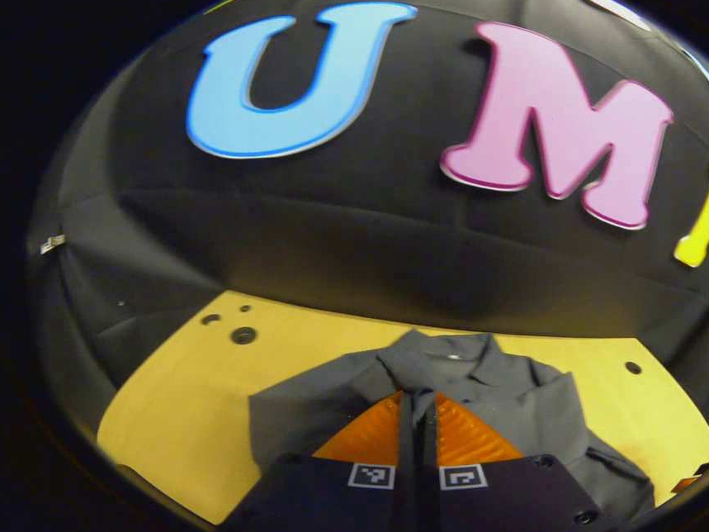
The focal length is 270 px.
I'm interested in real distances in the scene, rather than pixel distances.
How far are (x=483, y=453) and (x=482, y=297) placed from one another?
0.355 metres

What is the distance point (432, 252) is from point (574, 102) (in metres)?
0.321

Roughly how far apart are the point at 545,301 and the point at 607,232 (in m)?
0.172

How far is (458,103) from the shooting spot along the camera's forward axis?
0.237 meters

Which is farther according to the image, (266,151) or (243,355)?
(243,355)

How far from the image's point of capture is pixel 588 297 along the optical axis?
12.76 inches

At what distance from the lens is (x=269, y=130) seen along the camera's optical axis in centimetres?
29.8

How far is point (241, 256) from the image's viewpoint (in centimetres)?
45.1

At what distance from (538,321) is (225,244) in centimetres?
59.1

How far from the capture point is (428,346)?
0.401 meters

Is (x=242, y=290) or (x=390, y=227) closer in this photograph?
(x=390, y=227)

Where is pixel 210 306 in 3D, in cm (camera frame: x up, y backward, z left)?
(-9.0, -50.6, 31.6)

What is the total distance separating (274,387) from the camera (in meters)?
0.315

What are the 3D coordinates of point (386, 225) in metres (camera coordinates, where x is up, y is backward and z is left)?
(0.061, -0.349, -0.042)

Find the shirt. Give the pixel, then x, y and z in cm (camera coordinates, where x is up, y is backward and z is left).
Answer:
[536,396], at (-21.8, -26.9, -25.0)

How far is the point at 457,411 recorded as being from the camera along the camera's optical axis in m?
0.105

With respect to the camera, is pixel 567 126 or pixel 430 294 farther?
pixel 430 294

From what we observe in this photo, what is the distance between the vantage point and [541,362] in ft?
1.160

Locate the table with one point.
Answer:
[181,405]
